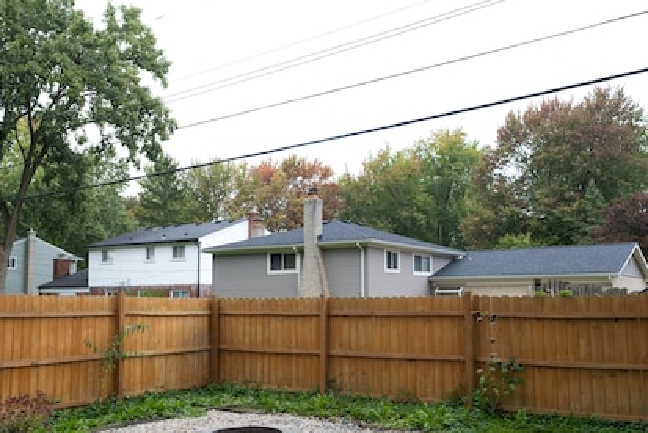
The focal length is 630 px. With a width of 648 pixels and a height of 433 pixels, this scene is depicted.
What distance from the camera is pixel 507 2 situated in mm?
9897

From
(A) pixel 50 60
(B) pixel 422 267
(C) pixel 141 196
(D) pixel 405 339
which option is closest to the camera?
(D) pixel 405 339

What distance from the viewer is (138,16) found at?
72.9 feet

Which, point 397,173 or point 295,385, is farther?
point 397,173

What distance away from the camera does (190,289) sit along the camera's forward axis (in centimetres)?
3003

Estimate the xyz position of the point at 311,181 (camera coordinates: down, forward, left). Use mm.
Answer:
(-2566, 46418, 965)

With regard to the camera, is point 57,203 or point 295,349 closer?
point 295,349

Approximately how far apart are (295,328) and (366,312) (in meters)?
1.38

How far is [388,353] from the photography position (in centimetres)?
1021

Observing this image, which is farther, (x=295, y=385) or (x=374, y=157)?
(x=374, y=157)

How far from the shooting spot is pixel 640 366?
8259 millimetres

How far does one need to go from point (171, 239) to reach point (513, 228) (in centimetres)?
1983

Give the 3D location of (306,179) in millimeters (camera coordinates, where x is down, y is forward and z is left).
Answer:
(-2690, 46554, 1313)

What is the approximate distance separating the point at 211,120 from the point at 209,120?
0.14 ft

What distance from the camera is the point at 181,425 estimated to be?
28.0ft

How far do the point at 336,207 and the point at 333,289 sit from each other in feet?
74.0

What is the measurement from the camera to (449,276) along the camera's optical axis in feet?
83.1

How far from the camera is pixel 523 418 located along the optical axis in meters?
8.65

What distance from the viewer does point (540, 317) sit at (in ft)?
29.6

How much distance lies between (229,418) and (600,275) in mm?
16770

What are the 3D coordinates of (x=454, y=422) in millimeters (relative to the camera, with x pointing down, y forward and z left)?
(2800, 8594, -1757)

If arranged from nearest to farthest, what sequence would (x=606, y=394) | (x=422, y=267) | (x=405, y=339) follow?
(x=606, y=394) < (x=405, y=339) < (x=422, y=267)

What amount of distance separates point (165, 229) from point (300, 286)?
12.3 meters
